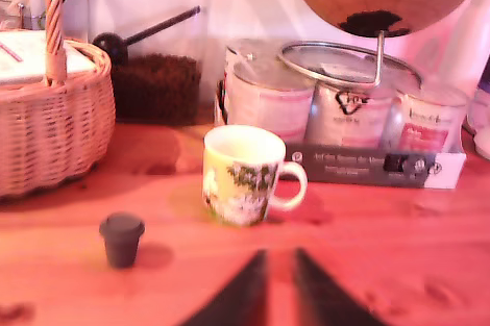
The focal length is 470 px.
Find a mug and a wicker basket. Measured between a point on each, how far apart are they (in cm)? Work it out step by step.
Mug: pixel (238, 186), depth ≈ 45.0 cm
Wicker basket: pixel (1, 142), depth ≈ 41.0 cm
Offset in the image plane ≈ 20.7 cm
Depth offset = 45.0 - 41.0 = 4.0 cm
Straight-line distance = √(offset in the image plane² + depth offset²) = √(20.7² + 4.0²) = 21.1 cm
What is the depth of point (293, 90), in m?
0.525
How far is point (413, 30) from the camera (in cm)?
54.7
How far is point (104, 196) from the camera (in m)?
0.490
